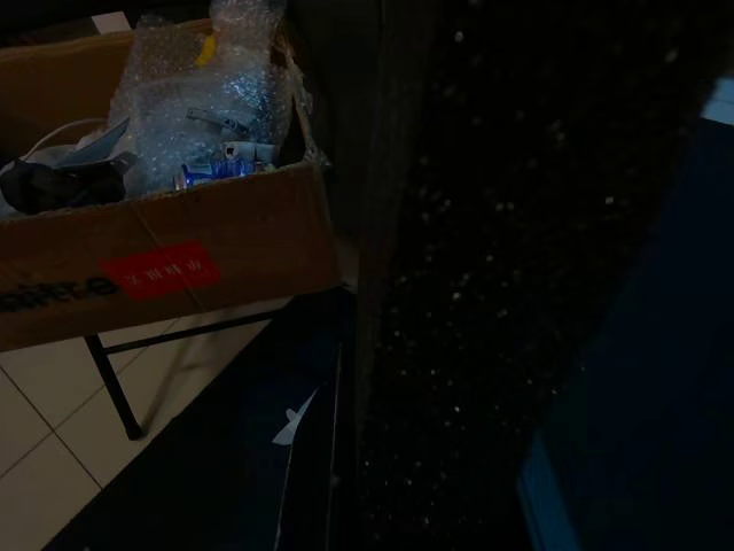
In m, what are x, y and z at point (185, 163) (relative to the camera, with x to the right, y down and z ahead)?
(-0.170, -0.096, 0.438)

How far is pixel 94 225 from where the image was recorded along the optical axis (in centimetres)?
38.2

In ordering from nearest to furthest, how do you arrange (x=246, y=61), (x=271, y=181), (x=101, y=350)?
(x=271, y=181) → (x=246, y=61) → (x=101, y=350)

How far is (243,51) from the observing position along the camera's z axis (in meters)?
0.536

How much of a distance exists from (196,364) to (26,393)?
1.136 ft

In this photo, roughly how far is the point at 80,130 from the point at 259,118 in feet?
1.003

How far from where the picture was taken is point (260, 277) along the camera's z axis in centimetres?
47.7

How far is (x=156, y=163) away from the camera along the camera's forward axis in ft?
1.437

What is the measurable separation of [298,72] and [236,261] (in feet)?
0.666

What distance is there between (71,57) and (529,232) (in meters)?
0.698

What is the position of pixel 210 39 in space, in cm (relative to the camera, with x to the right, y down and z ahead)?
(-18.7, -27.0, 55.7)

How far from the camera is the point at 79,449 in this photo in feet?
2.737

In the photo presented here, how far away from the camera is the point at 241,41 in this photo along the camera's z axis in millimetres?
537

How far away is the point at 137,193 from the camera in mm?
434

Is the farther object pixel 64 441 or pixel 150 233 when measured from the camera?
pixel 64 441

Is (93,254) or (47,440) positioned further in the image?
(47,440)

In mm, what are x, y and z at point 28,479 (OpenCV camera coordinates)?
(-591, 371, 816)

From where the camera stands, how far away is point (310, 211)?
42.3 cm

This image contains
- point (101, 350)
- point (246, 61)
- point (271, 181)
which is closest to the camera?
point (271, 181)

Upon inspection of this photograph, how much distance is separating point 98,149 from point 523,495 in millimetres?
468

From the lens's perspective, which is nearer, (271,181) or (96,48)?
(271,181)

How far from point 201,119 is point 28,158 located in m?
0.310

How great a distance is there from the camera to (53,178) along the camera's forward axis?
410mm
